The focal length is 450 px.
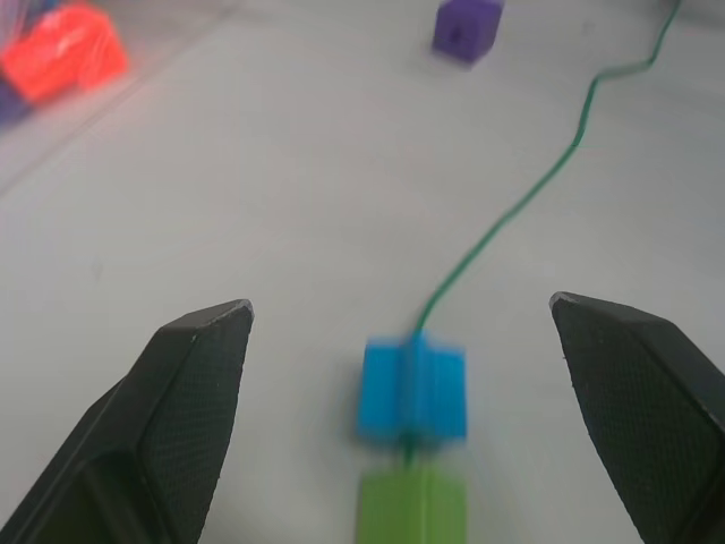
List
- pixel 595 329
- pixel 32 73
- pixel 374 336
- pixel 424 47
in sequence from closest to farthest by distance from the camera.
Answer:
pixel 595 329
pixel 374 336
pixel 32 73
pixel 424 47

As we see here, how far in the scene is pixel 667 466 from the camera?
64mm

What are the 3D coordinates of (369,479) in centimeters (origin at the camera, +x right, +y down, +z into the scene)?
(0.2, 6.1, 13.0)

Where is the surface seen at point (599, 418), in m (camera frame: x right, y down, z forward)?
(0.044, 0.028, 0.082)

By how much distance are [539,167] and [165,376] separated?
8.18 inches

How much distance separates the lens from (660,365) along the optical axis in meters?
0.066

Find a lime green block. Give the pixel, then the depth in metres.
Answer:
(410,508), 0.119 metres

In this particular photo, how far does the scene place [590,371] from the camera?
85 mm

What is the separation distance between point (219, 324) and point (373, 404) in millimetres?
67

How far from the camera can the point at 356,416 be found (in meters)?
0.148

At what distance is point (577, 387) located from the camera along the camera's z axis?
9.1 centimetres

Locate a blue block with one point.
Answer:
(414, 391)

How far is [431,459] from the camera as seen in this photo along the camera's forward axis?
14.0 cm

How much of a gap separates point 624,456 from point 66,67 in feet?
1.021

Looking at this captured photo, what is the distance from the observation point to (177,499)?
6.4cm

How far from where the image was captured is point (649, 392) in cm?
6.8

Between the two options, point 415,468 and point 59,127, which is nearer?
point 415,468

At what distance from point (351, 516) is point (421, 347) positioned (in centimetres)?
5.5

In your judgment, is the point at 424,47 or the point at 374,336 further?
the point at 424,47
